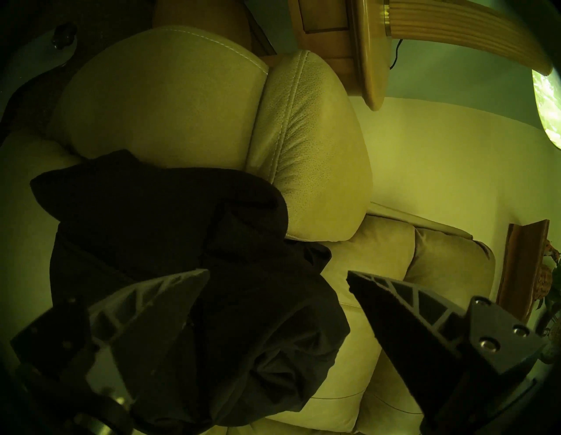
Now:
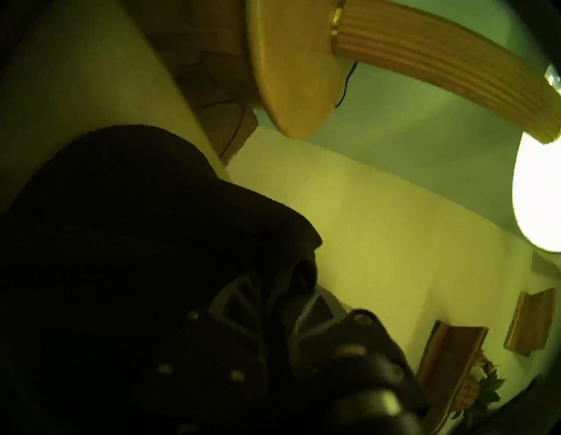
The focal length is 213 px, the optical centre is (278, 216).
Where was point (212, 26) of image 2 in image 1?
[323, 57]
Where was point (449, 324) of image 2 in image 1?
[519, 224]
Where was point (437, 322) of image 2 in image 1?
[510, 225]
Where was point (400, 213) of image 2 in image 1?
[457, 136]
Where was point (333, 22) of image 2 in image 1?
[385, 16]
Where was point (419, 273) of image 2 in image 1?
[486, 185]
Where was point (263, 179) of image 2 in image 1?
hidden
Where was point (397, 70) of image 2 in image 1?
[437, 41]
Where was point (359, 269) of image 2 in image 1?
[435, 196]
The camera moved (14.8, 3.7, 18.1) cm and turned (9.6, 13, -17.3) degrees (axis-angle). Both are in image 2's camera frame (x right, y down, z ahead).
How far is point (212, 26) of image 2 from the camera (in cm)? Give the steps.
Same point in image 1: (323, 57)
Lens distortion: too large to triangulate
Estimated depth ~ 22.4 cm
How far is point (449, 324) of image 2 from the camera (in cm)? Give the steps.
Same point in image 1: (519, 224)
Lens distortion: too large to triangulate
Estimated depth ~ 81.3 cm
